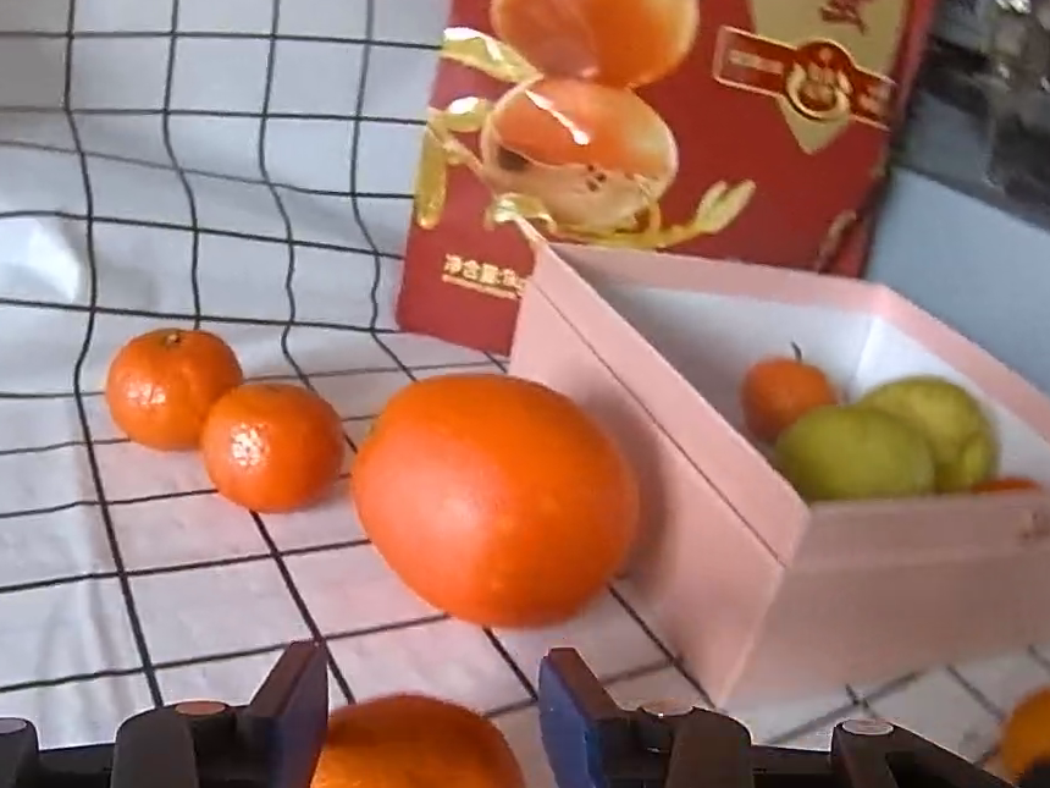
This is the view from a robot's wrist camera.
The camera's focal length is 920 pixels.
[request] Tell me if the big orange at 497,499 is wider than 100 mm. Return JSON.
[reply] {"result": false}
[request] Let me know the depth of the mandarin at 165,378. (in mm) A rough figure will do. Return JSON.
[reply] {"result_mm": 298}
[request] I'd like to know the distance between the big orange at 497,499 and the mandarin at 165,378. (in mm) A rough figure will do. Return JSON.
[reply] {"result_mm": 131}
